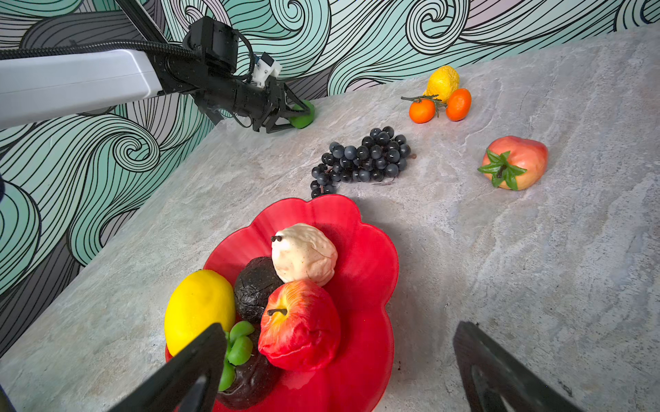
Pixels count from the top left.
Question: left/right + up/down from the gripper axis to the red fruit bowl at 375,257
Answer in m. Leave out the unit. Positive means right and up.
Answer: +0.039, -0.063

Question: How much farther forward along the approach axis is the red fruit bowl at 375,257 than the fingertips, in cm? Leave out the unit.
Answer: 12.7

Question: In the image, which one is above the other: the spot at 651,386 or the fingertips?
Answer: the fingertips

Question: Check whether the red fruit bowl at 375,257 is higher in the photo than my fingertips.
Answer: yes

